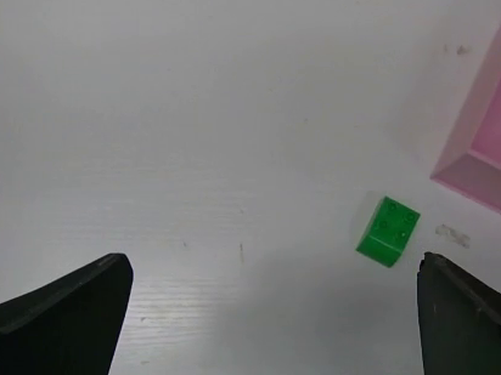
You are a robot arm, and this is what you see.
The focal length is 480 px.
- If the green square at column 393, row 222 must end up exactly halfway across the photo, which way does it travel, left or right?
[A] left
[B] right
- A
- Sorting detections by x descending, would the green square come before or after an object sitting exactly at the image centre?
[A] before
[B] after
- A
